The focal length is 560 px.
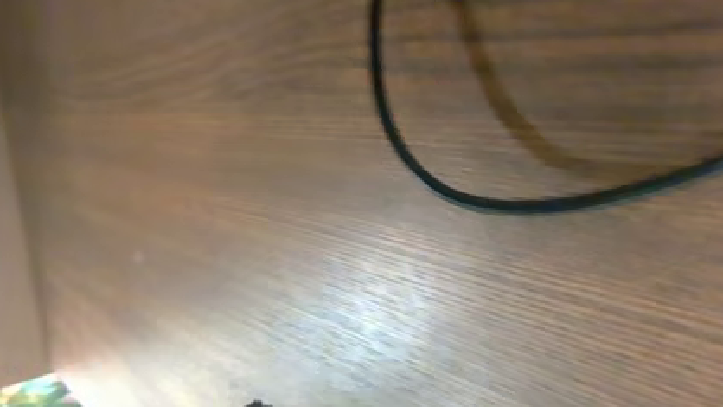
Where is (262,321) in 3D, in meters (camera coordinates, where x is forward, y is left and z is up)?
(0.323, 0.057, -0.068)

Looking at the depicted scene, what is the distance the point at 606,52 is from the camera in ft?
0.51

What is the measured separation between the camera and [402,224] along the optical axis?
0.22 m

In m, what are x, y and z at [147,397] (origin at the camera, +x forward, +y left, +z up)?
(0.508, 0.195, -0.177)

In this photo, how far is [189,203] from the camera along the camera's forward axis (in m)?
0.37

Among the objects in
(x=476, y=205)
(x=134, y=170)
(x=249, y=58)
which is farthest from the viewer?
(x=134, y=170)

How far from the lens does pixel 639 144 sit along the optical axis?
15.1 cm

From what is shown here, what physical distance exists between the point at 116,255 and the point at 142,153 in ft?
0.44

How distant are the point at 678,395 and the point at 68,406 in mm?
2789

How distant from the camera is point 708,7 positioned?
0.13m

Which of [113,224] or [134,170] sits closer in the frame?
[134,170]

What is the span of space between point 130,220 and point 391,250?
0.31 metres

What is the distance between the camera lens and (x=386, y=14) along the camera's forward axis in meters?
0.21

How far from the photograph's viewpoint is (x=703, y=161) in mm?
139

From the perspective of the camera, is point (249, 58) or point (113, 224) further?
point (113, 224)

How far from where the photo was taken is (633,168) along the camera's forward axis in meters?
0.15

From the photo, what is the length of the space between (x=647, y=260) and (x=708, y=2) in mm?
67

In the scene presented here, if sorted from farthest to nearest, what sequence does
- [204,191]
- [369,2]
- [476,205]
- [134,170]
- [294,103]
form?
[134,170], [204,191], [294,103], [369,2], [476,205]

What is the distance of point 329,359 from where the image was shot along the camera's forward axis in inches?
10.87

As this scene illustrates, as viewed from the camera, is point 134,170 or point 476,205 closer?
point 476,205

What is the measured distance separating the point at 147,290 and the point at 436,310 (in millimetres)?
320

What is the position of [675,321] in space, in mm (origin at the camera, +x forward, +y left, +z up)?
(149, -85, -32)

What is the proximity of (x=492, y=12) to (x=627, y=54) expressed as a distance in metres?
0.05
